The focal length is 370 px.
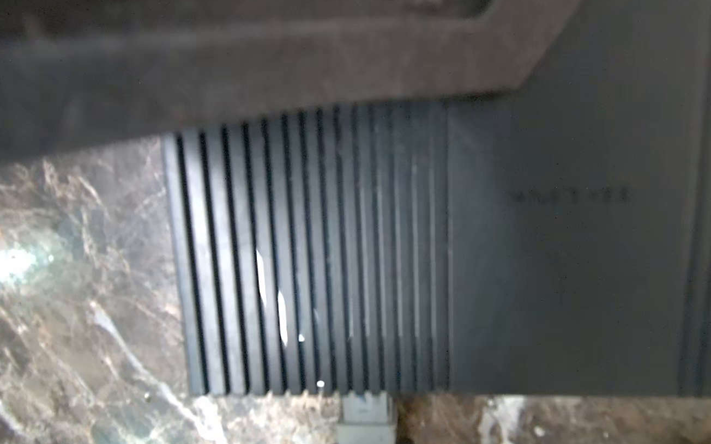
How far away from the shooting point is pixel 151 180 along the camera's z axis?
0.323ft

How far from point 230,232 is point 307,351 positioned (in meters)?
0.03

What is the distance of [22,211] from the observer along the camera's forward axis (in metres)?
0.10

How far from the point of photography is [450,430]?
0.09m

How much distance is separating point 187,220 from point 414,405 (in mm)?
69

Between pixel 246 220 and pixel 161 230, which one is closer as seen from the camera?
pixel 246 220

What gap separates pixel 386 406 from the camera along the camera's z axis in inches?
3.17

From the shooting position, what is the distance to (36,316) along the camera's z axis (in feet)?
0.35

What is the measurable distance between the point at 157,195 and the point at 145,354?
4.2 cm

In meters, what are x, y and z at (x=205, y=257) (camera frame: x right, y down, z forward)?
(-0.028, 0.007, 0.070)

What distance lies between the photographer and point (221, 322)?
0.07m

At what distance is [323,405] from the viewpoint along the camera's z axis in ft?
0.32

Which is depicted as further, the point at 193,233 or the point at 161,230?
the point at 161,230

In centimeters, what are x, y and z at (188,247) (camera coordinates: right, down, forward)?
(-3.2, 0.5, 7.1)

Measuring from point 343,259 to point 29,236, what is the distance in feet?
0.31

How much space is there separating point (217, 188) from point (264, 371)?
34 millimetres

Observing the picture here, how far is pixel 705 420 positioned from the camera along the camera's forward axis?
0.08 m

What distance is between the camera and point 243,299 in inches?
2.78

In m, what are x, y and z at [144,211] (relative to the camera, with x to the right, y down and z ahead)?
(-0.055, -0.002, 0.100)
